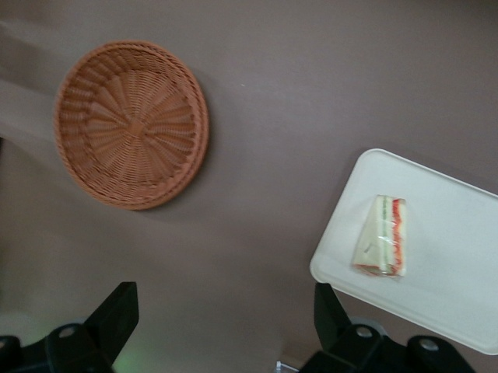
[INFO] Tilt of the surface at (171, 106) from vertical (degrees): 88
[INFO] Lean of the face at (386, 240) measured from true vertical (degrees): 44
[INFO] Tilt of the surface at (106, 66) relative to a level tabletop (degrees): 56
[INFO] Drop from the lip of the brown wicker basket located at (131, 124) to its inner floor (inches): 1.7
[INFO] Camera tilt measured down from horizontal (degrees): 80
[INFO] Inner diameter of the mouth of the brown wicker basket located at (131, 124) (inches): 10.8
